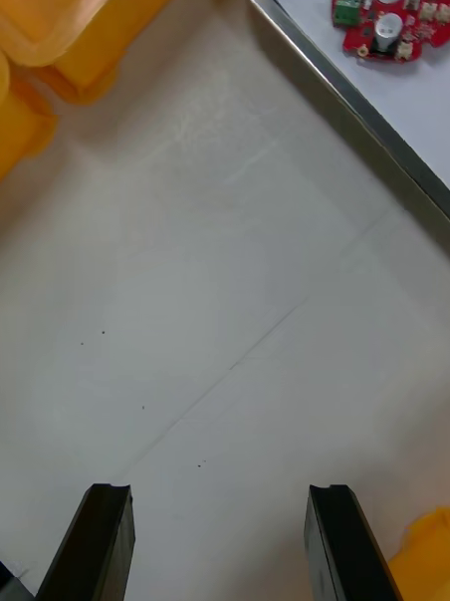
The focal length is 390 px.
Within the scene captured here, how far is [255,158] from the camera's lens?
28.4 cm

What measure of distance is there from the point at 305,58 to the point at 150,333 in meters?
0.23

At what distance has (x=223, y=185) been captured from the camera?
0.940ft

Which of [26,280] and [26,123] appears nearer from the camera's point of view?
[26,123]

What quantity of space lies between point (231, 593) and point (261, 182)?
0.31 metres

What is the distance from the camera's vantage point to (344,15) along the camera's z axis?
27.0cm

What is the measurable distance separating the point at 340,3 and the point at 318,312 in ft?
0.69

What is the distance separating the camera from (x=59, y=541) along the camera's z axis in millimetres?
312

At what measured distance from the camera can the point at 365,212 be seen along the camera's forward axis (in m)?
0.28

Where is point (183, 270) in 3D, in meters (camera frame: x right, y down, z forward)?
(-0.030, -0.022, 0.290)

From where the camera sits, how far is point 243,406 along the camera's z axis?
29.0 centimetres

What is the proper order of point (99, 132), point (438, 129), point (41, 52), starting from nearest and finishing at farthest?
point (41, 52) < point (438, 129) < point (99, 132)

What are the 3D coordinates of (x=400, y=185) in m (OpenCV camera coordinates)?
(0.122, -0.080, 0.274)

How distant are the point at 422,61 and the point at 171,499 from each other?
0.36 m

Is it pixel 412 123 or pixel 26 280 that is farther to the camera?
pixel 26 280

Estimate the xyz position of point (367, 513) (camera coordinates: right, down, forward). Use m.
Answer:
(0.104, 0.155, 0.283)

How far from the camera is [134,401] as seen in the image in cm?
29.8

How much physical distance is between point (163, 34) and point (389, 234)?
21.9 cm

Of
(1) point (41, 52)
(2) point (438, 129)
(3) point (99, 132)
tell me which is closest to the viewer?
(1) point (41, 52)

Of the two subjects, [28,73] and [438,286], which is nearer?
[438,286]

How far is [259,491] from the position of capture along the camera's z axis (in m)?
0.29

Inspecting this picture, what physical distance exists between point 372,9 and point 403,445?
302 mm

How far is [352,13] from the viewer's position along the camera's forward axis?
268mm
